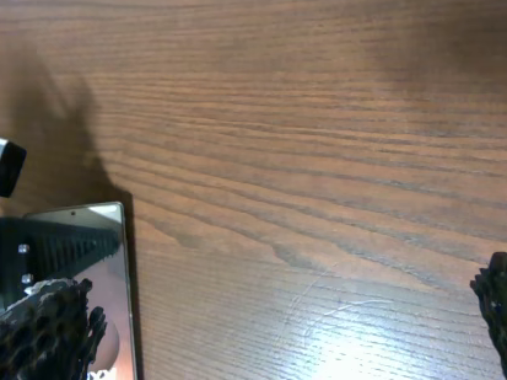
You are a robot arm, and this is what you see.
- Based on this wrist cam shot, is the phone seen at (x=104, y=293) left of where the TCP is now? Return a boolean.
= True
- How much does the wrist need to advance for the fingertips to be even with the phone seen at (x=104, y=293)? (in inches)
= 7.1
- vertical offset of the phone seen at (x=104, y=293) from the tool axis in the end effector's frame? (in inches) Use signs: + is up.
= -6.6
